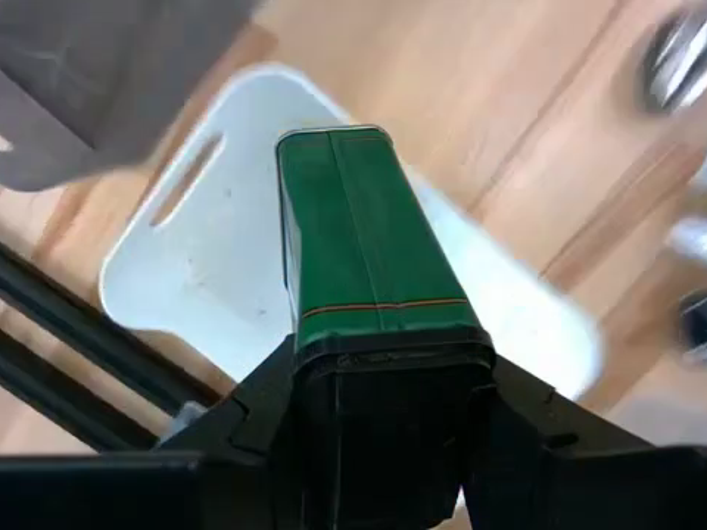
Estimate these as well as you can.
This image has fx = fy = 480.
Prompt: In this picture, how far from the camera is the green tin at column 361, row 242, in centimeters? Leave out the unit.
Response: 8.9

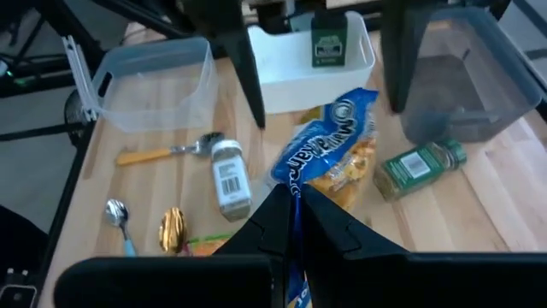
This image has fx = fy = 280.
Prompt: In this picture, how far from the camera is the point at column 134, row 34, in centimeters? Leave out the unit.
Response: 64.6

